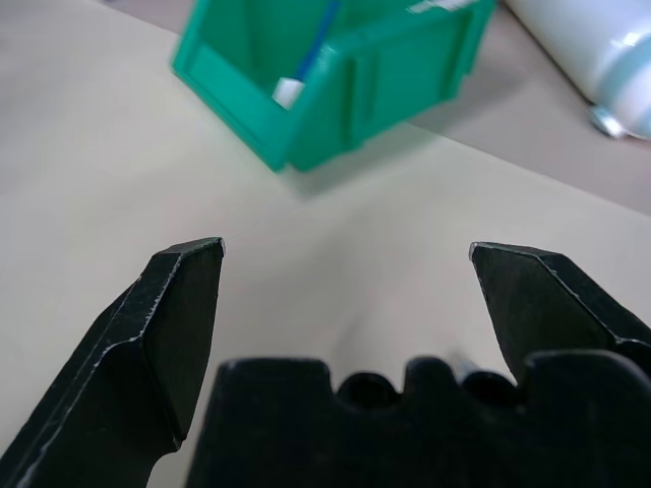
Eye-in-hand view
Prompt: What distance separates the point at <449, 68> from the camera?
Response: The depth is 226 mm.

Prompt: I'd like the distance from the camera to the point at <601, 130>.
Response: The depth is 261 mm.

Prompt: Camera distance of the point at <152, 458>?
Response: Roughly 64 mm from the viewpoint.

Prompt: The point at <146, 426> — depth?
Response: It's about 63 mm away.

Prompt: What's the distance to the point at <329, 202> from the camera position?
Response: The camera is 220 mm from the point at <329, 202>.

Prompt: Checking: how far is the point at <306, 116> from my camera right now?
Response: Looks like 184 mm.

Prompt: Compute the depth of the point at <337, 117> in camera coordinates.
Response: That's 199 mm.

